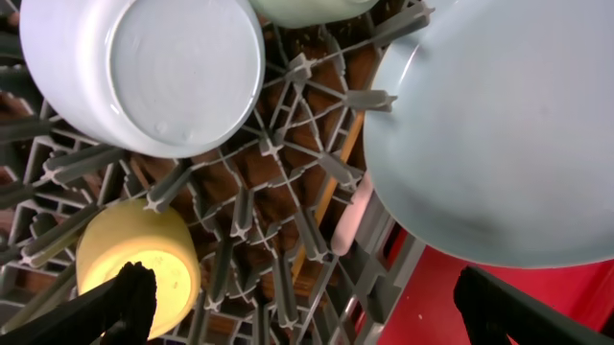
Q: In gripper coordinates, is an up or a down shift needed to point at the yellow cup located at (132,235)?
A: down
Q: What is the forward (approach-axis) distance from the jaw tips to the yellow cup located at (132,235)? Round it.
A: 6 centimeters
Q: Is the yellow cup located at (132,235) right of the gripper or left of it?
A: left
